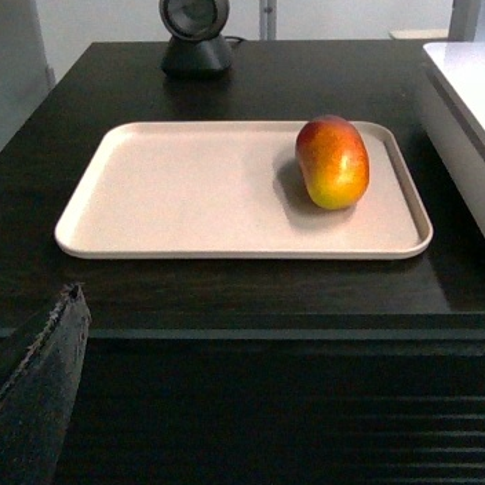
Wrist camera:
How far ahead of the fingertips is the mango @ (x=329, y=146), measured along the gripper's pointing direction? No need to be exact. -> 337 mm.
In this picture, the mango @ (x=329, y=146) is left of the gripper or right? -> Right.
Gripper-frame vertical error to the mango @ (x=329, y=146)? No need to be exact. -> Down: 151 mm.
